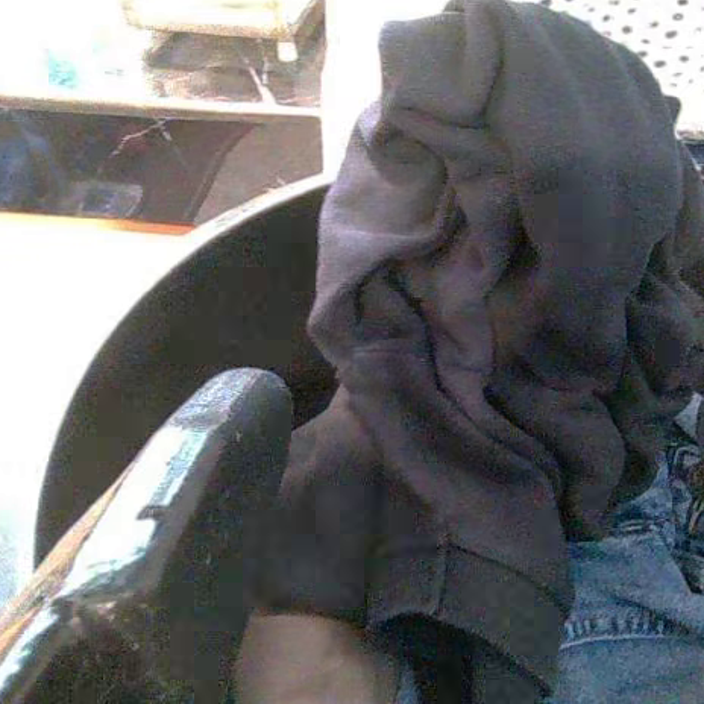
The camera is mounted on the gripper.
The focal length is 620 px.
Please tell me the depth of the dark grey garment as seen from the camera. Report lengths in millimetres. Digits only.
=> 225
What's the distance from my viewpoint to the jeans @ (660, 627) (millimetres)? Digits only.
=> 266
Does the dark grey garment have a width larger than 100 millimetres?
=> Yes
